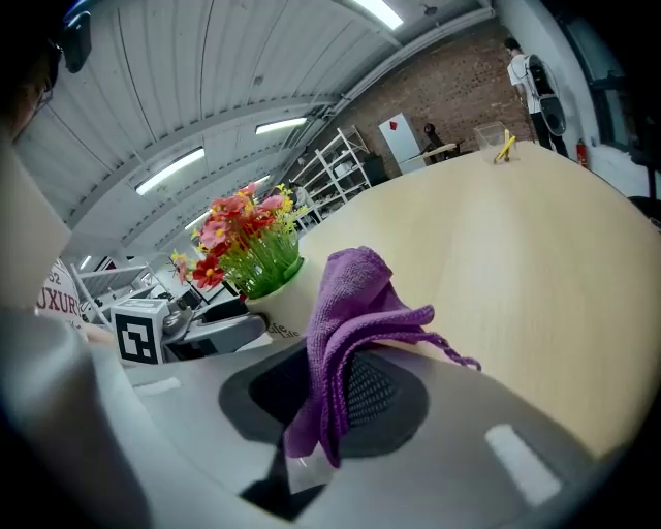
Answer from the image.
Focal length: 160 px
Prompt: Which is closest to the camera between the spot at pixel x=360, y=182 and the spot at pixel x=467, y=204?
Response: The spot at pixel x=467, y=204.

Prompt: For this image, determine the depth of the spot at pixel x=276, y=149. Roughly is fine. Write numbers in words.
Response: Three hundred ninety-six centimetres.

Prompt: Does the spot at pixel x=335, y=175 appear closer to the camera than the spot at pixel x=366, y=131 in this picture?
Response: Nope.

